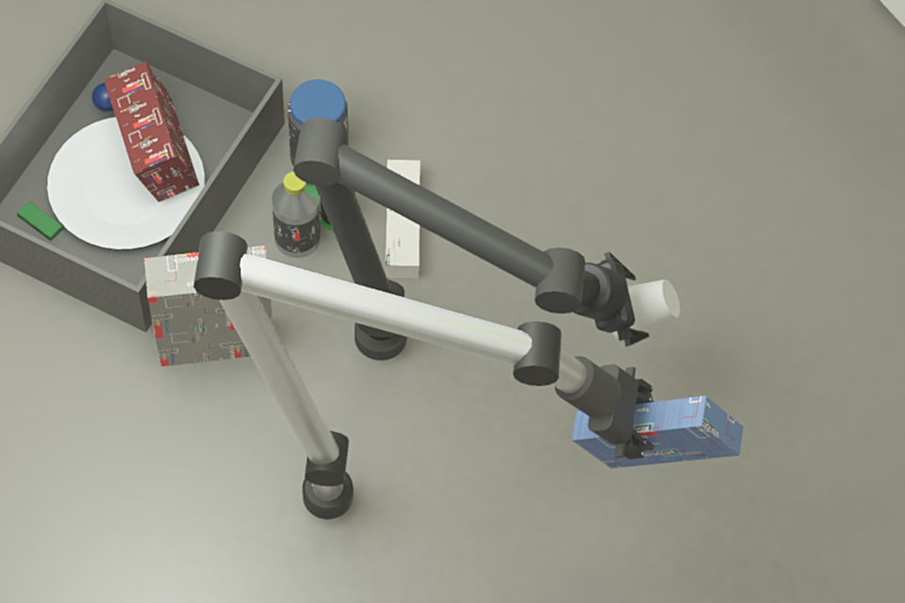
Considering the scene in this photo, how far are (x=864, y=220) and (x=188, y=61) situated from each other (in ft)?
3.381

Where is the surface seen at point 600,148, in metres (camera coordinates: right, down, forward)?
(0.223, -0.230, 3.041)

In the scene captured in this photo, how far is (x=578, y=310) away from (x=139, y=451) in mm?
658

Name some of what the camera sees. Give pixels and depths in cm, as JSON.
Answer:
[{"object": "block", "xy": [40, 220], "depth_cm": 292.1}]

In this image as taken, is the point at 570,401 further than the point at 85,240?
No

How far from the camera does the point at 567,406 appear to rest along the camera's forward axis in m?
2.836

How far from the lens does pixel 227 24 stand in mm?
3118

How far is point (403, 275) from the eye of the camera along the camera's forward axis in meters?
2.914

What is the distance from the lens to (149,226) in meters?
2.930

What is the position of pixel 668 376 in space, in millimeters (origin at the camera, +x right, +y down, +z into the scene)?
(306, 106, 2865)

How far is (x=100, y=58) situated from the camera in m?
3.054

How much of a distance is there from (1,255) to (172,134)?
299mm

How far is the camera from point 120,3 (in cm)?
312.8

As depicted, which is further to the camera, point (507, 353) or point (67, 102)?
point (67, 102)

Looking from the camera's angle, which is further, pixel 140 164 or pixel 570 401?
pixel 140 164

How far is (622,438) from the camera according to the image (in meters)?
2.409

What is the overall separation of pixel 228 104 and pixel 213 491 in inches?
24.72

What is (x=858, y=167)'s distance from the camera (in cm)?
304.5
